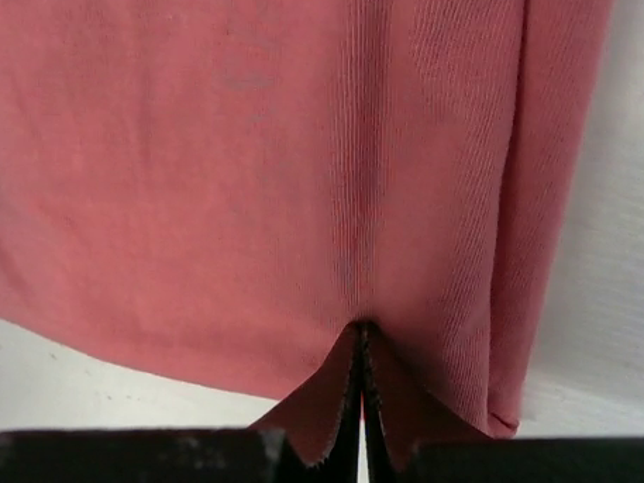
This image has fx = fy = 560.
[request] Is the separation between the surface at (214,221) and the camera under 0.26 metres? Reply YES or NO.
[reply] YES
[request] How far does the camera sit from the surface at (331,235)? (Unit: metres)
[reply] Approximately 0.128 metres
[request] The surface at (124,317): more than 0.09 metres from the lens or not? Reply YES or NO.
[reply] YES
[request] From the camera's point of view, which is nearer: the surface at (398,406) or the surface at (209,148)?
[reply] The surface at (398,406)
[request] distance camera the surface at (491,428)
(Unit: metres)
[reply] Approximately 0.137 metres
